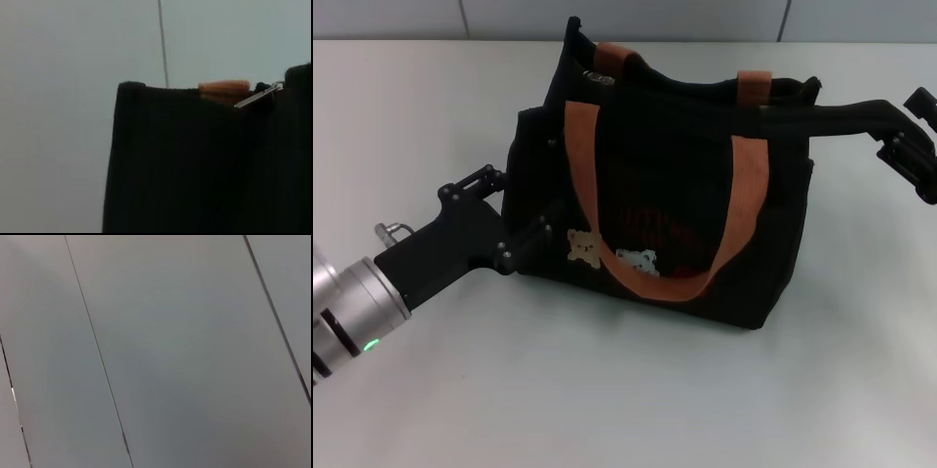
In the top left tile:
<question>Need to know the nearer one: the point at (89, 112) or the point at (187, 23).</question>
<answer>The point at (89, 112)</answer>
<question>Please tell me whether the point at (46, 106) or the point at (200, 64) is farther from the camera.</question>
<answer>The point at (200, 64)</answer>
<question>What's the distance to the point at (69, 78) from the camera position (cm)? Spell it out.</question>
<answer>Fifty centimetres</answer>
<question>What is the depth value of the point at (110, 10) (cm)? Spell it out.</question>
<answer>Fifty-three centimetres</answer>
